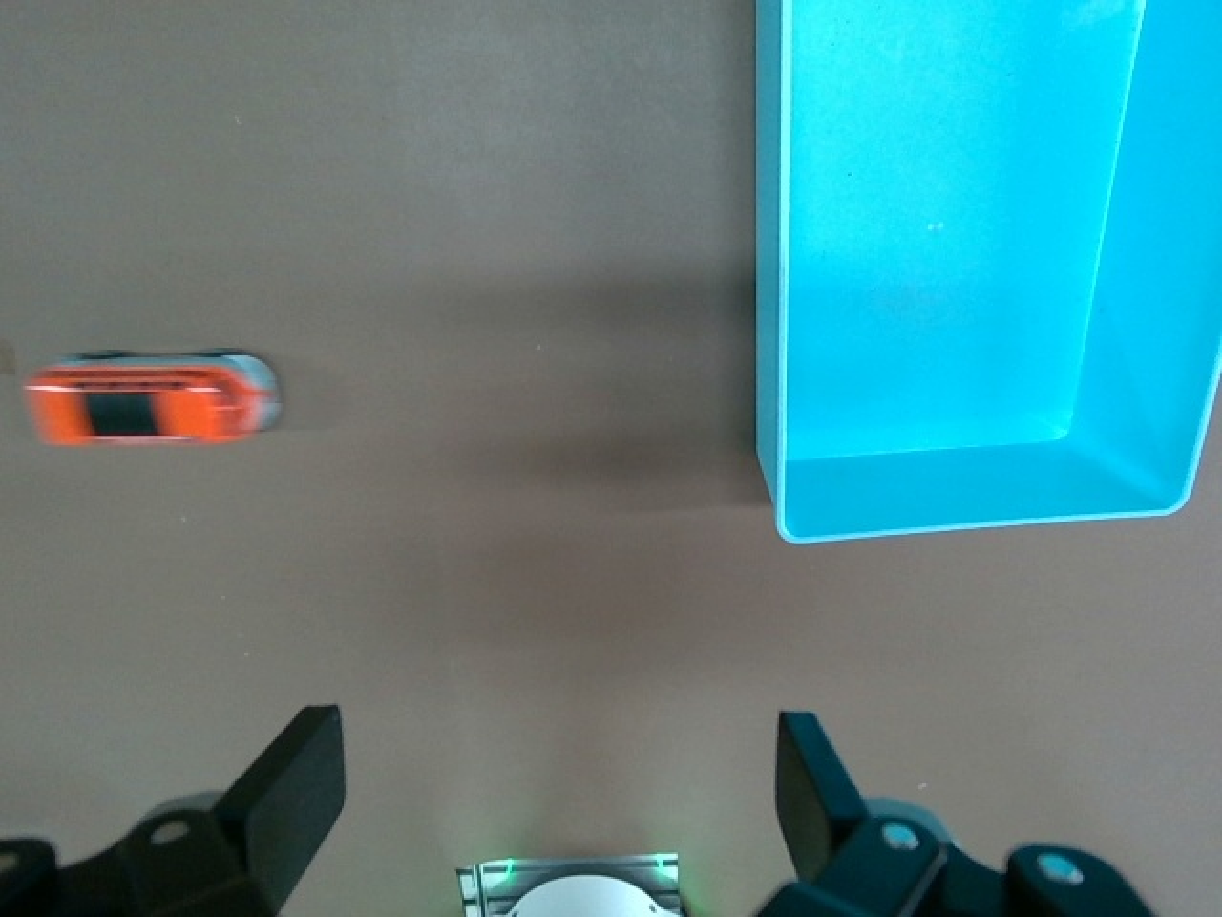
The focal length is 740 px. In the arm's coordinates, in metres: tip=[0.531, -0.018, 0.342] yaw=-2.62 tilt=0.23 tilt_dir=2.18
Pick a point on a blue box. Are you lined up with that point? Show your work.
Blue box: pixel (990, 190)
Where the gripper would land: (581, 374)
Error right in the image ≈ 0.255 m
Error up in the image ≈ 0.112 m
Image right, in the arm's axes = (cos(yaw), sin(yaw)) = (cos(-2.62), sin(-2.62)) = (-0.867, -0.498)
Image up, in the arm's axes = (-sin(yaw), cos(yaw)) = (0.498, -0.867)
Move = error right · image right + error up · image up = 0.255 · (-0.867, -0.498) + 0.112 · (0.498, -0.867) = (-0.165, -0.224) m
Goal = tip + move = (0.531, -0.018) + (-0.165, -0.224) = (0.366, -0.242) m
Distance to move = √((-0.165)² + (-0.224)²) = 0.278 m
Lined up (within 0.02 m)? 0.278 ≥ 0.02, so no
